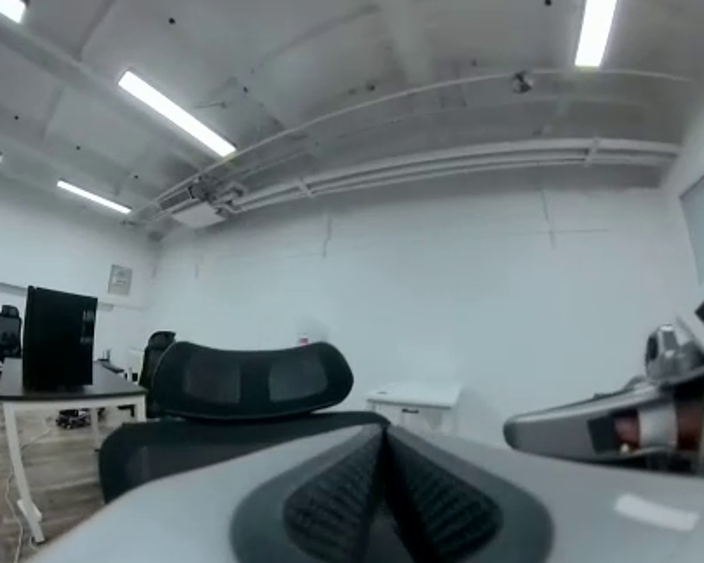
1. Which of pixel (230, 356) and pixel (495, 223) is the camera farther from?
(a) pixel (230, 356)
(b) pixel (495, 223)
b
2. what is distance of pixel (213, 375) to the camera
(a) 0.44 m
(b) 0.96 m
a
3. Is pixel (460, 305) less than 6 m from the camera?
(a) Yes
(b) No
a
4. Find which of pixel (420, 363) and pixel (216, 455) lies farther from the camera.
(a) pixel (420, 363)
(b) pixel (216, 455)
a
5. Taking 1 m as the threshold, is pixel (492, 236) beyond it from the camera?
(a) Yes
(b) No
a
